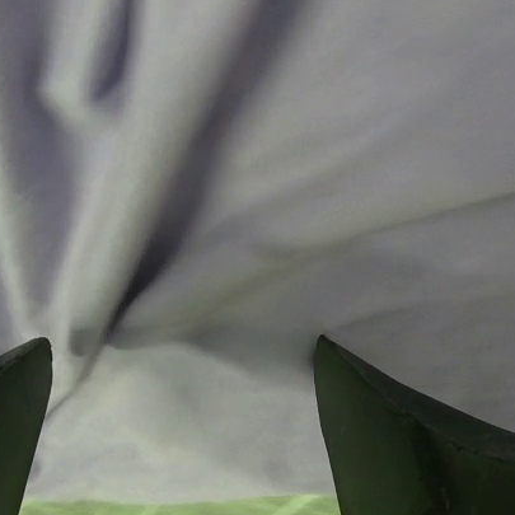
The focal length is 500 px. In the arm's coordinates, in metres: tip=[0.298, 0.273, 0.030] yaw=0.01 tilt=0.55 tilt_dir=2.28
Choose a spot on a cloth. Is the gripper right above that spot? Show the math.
Cloth: pixel (178, 183)
Going straight down, the gripper lands at: (198, 328)
Error right in the image ≈ -0.006 m
Error up in the image ≈ 0.047 m
Image right, in the arm's axes = (cos(yaw), sin(yaw)) = (cos(0.01), sin(0.01)) = (1.000, 0.010)
Image up, in the arm's axes = (-sin(yaw), cos(yaw)) = (-0.010, 1.000)
Move = error right × image right + error up × image up = -0.006 × (1.000, 0.010) + 0.047 × (-0.010, 1.000) = (-0.006, 0.047) m
Target = tip + move = (0.298, 0.273) + (-0.006, 0.047) = (0.292, 0.320) m
Distance to move = √((-0.006)² + 0.047²) = 0.047 m
Lined up (within 0.02 m)? 0.047 ≥ 0.02, so no
